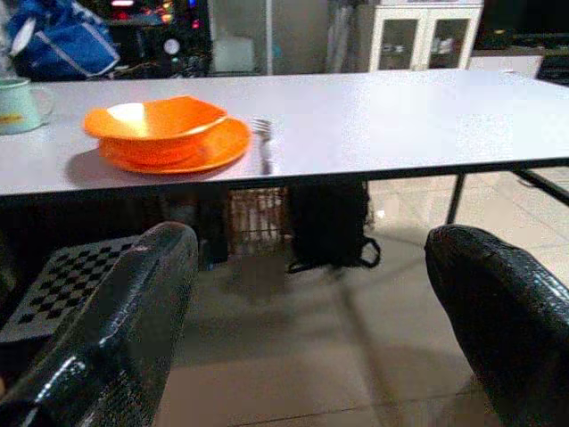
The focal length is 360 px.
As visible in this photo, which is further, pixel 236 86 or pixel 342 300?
pixel 342 300

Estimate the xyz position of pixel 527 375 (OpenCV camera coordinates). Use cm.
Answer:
(4.4, 2.9, 6.5)

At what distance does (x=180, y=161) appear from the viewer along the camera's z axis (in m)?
0.415

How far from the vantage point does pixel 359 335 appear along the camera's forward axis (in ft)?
3.365

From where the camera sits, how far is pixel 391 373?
927mm

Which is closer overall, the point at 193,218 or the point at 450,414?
the point at 450,414

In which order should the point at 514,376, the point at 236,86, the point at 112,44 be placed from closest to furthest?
the point at 514,376 < the point at 236,86 < the point at 112,44

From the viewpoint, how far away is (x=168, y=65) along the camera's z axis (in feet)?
4.010

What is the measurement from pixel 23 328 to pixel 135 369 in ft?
3.157

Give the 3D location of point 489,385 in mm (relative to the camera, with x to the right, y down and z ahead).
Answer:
(43, 36, 76)

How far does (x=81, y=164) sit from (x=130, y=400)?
0.464 metres

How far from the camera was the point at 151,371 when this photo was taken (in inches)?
2.70

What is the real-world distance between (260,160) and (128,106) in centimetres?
21.0

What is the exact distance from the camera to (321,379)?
91.9 centimetres

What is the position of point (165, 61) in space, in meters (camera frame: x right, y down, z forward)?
(-0.406, -0.519, 1.217)

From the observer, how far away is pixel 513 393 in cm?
6.9

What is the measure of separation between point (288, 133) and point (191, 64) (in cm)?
79.7

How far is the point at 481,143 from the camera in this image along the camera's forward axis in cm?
49.8

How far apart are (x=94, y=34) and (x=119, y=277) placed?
120.4 centimetres

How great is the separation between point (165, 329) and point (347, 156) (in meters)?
0.415

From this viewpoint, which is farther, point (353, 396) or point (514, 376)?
point (353, 396)

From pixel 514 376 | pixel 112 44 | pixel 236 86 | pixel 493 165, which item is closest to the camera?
pixel 514 376

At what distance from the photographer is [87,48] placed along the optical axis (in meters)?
1.010
